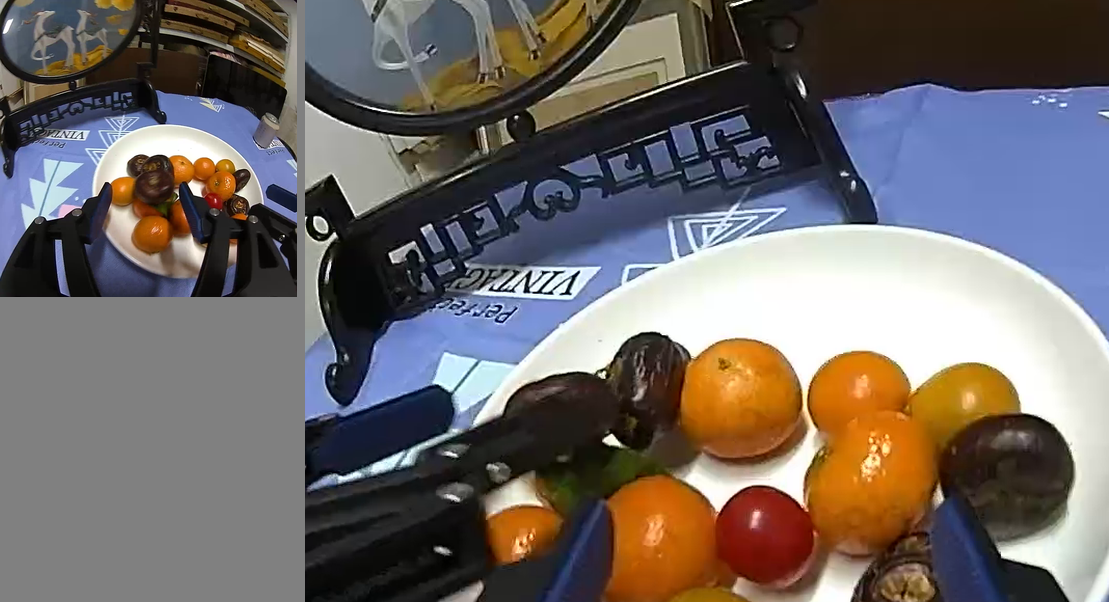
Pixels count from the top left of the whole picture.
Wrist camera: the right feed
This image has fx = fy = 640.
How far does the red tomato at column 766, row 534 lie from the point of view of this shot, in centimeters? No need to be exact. About 18 centimeters.
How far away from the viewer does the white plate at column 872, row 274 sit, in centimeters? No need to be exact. About 29 centimeters.
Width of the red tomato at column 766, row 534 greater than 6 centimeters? Nope.
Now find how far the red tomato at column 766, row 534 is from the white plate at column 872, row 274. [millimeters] About 150 millimeters.
